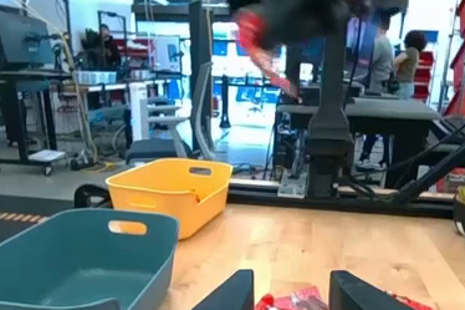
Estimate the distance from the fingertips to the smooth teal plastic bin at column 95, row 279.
Roughly 42.0 centimetres.

